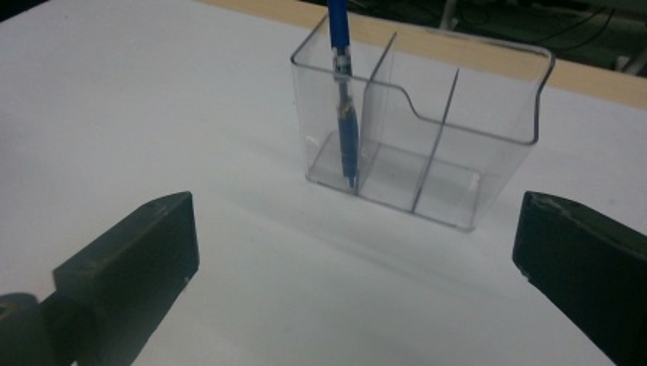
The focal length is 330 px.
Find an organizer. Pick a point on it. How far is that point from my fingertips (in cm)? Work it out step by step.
Where the fingertips would meet: pixel (349, 201), depth ≈ 11.2 cm
Organizer: pixel (446, 87), depth ≈ 21.7 cm
Ahead = object depth - fingertip depth = 21.7 - 11.2 = 10.5 cm
Right of the fingertips ≈ 7.2 cm
Down from the fingertips ≈ -6.9 cm
Total distance = sqrt(ahead^2 + right^2 + down^2) = sqrt(10.5^2 + 7.2^2 + (-6.9)^2) = 14.5 cm
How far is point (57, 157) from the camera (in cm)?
27.4
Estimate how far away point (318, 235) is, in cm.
22.6
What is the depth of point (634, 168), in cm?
25.4
